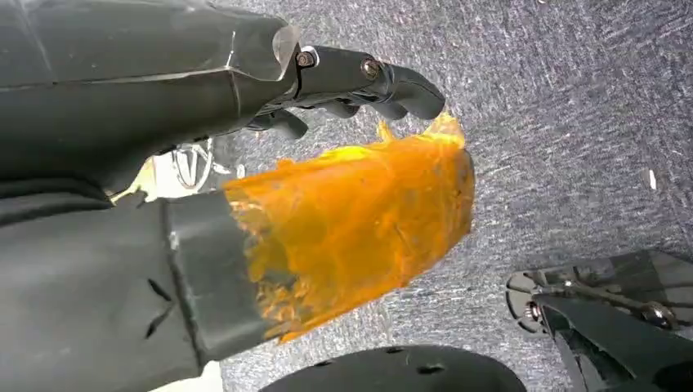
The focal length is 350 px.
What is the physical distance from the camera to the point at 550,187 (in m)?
0.47

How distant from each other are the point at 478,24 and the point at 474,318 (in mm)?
457

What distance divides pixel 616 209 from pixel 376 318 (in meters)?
0.45

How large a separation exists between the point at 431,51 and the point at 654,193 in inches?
14.41

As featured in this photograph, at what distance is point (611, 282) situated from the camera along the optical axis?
0.42 m

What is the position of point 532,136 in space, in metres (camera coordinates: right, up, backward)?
(0.249, 0.085, -0.483)

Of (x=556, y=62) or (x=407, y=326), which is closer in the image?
(x=556, y=62)

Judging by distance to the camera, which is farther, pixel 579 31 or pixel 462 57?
pixel 462 57

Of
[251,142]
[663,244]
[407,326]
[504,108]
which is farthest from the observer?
[251,142]

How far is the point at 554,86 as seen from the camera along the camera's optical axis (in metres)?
0.46

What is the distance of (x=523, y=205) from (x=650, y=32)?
0.803ft

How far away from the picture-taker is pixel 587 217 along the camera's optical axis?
44.7 centimetres

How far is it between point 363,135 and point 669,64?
1.429 ft

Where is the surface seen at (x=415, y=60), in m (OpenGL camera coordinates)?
(0.107, 0.234, -0.591)

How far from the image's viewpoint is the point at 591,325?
0.870 feet

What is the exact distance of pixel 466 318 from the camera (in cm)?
57.1

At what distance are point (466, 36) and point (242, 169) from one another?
0.65 meters

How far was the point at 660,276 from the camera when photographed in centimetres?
39.4

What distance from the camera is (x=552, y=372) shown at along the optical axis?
0.49m

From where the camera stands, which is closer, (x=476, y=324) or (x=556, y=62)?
(x=556, y=62)

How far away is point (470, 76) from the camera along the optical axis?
533 mm

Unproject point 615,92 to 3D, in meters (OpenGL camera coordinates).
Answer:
(0.319, 0.128, -0.419)

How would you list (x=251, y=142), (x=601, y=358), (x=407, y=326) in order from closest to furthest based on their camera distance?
(x=601, y=358)
(x=407, y=326)
(x=251, y=142)
